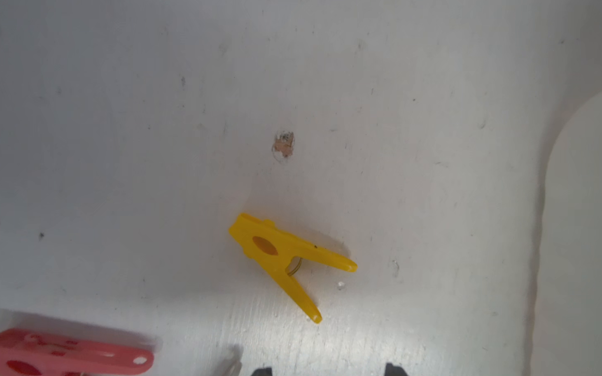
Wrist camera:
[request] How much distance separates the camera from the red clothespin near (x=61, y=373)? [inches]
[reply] 4.2 in
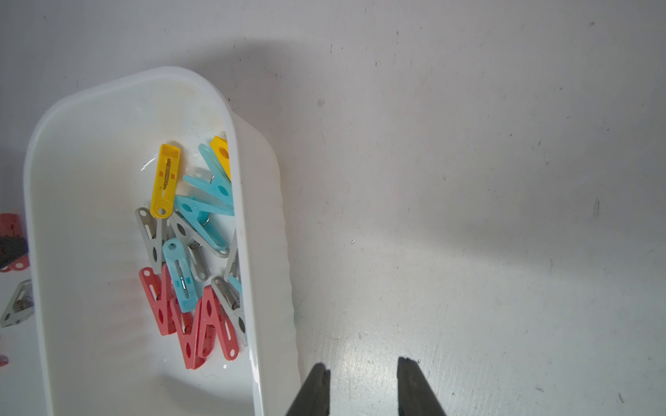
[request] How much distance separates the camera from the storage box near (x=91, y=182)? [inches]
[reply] 7.8 in
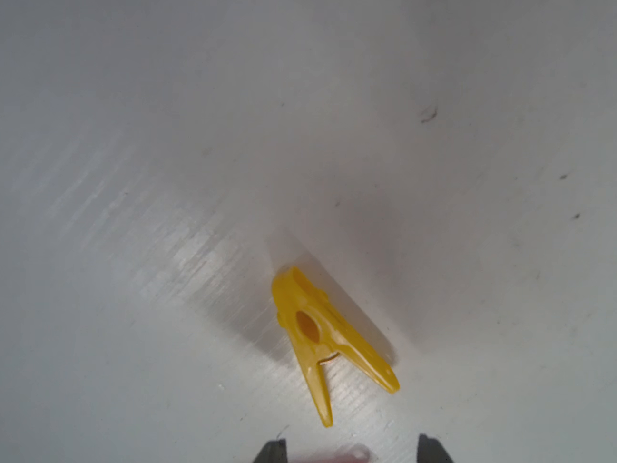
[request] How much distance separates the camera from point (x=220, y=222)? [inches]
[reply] 3.8 in
